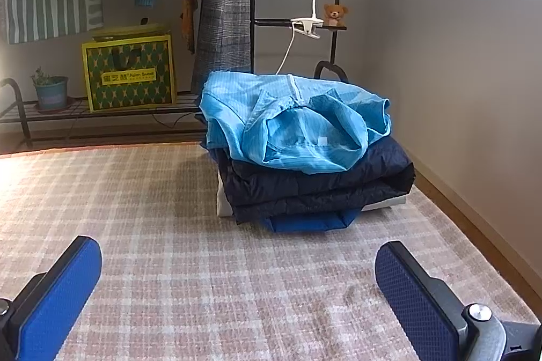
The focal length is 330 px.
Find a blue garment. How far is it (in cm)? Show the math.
Location: (312, 126)
Opposite edges: (201, 110), (384, 136)
Apparent size = √((384 - 201)² + (136 - 110)²) = 185 px
Physical size ≈ 26.7 cm
Depth = focal length × physical size / apparent size = 330 × 26.7 / 185 = 47.6 cm
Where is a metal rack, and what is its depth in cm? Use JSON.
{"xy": [23, 111], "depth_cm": 124.7}
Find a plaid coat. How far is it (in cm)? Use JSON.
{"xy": [226, 2], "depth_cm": 95.7}
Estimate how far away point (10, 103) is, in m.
1.28
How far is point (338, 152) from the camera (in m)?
0.42
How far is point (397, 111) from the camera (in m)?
1.42
